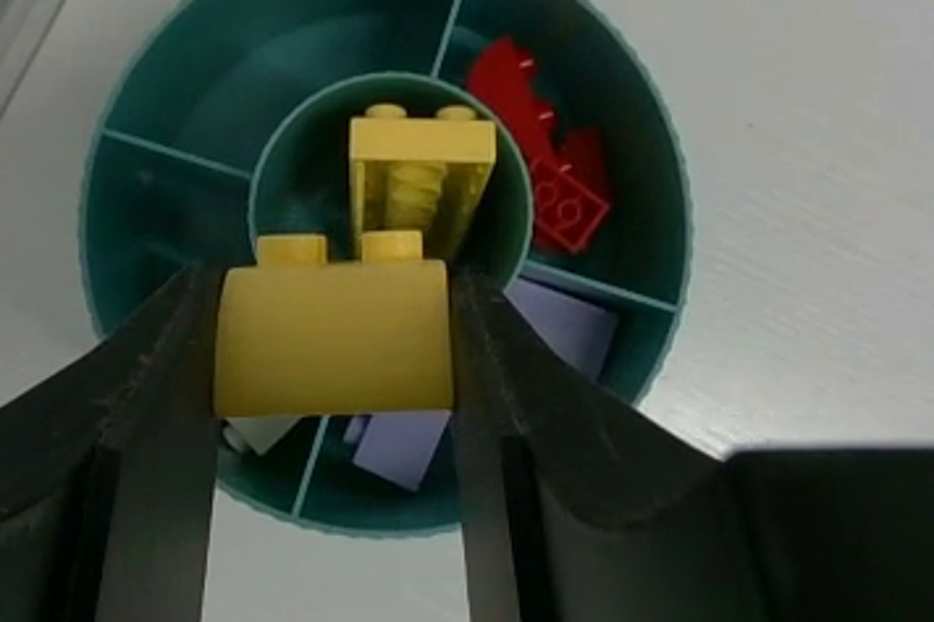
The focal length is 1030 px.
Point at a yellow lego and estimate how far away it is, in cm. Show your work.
Position in the image: (418, 166)
Edges: (352, 182), (486, 182)
Size in the image = 486 - 352 = 134 px
Physical size ≈ 2.9 cm
Depth = focal length × physical size / size in the image = 1030 × 2.9 / 134 = 22.3 cm
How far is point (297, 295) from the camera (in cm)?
14.1
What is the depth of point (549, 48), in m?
0.286
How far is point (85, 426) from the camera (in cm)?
8.7
